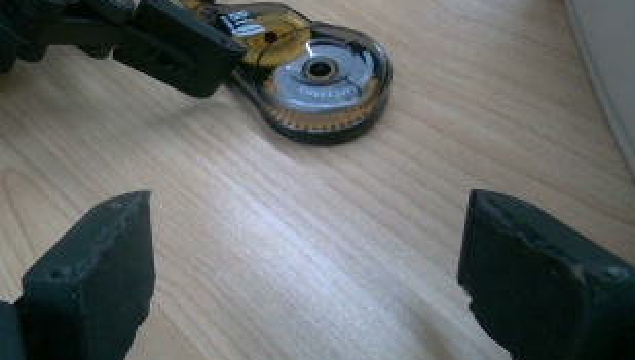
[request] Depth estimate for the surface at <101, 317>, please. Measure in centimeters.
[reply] 6.4 cm
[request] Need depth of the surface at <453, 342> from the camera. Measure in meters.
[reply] 0.120 m
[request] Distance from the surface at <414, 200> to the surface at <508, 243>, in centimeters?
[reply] 6.5 cm
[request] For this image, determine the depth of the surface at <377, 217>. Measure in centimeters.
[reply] 14.1 cm
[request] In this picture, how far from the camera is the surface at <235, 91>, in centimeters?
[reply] 17.3 cm
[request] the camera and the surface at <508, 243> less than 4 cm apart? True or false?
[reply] false
